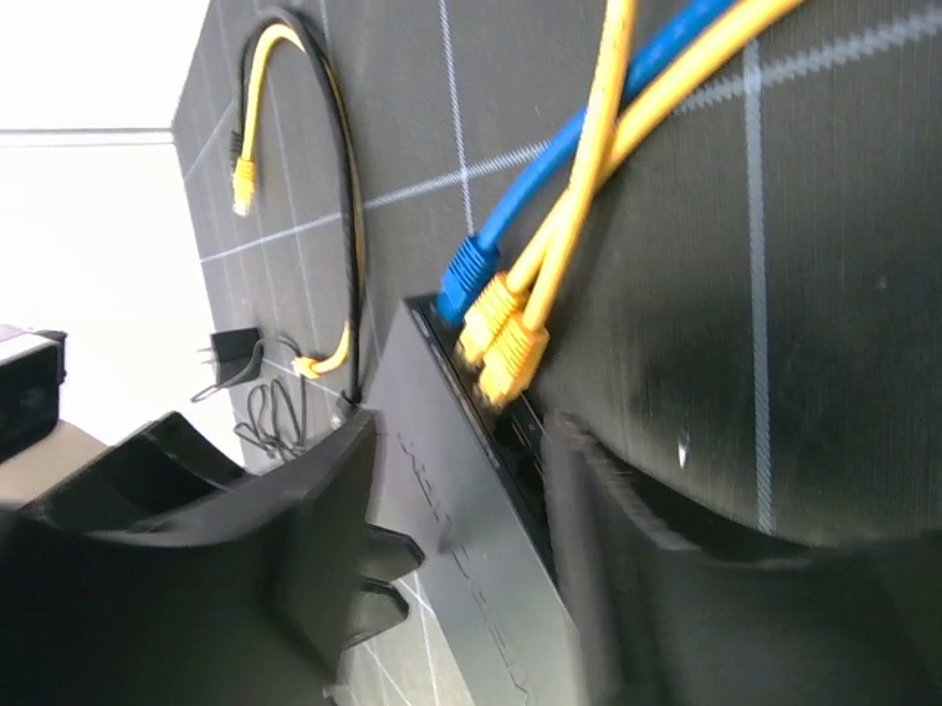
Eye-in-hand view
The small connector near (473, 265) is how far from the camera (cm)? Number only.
17.4
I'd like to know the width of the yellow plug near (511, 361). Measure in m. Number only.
0.015
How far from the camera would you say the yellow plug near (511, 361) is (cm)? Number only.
16.3
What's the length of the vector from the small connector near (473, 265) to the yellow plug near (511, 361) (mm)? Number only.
32
